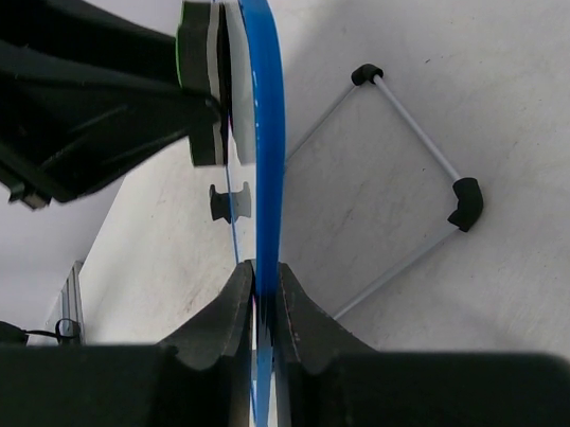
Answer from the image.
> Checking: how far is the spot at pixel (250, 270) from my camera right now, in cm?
13.0 cm
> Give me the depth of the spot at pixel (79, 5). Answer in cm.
17.9 cm
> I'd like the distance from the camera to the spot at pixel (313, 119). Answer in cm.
33.3 cm
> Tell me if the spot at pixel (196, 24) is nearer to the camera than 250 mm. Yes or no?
yes
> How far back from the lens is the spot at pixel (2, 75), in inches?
5.7 in
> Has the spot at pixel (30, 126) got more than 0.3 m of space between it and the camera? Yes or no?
no
